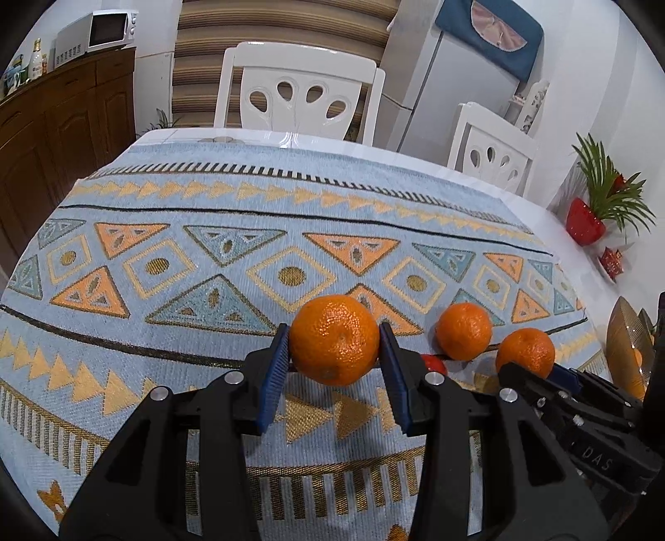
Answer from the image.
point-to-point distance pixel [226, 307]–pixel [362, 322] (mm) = 88
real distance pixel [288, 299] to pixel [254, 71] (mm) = 519
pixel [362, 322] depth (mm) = 109
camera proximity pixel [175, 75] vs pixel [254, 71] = pixel [254, 71]
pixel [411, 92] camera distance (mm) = 831
